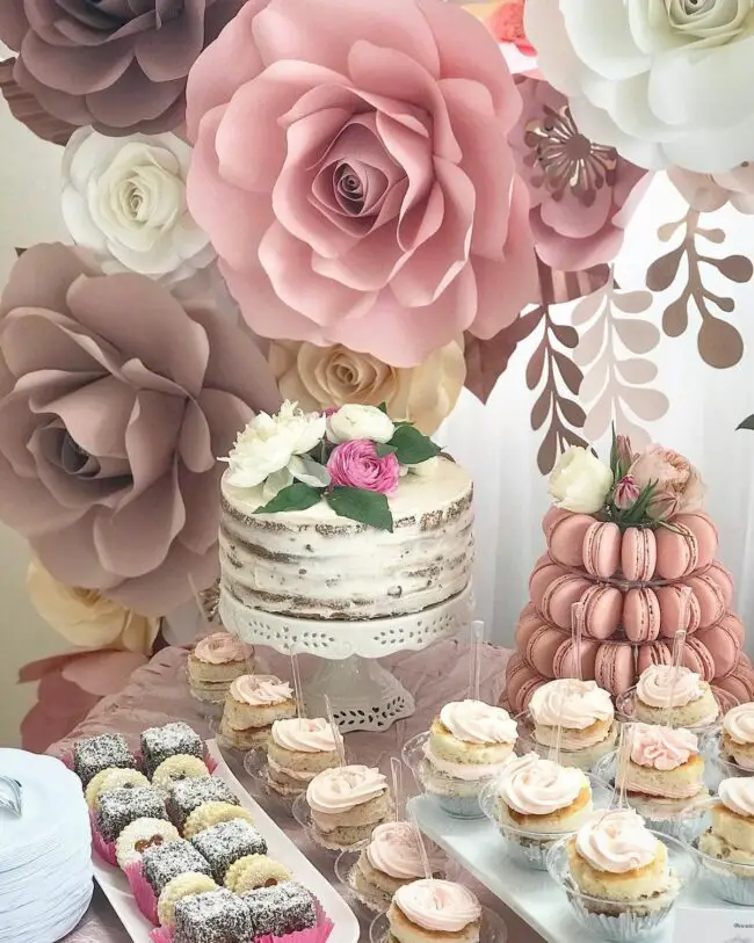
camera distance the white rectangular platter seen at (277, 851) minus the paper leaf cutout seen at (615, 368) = -0.8 feet
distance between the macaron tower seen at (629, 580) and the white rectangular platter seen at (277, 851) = 1.2 feet
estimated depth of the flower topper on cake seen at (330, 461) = 5.1 feet
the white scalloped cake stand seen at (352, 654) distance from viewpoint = 5.1 feet
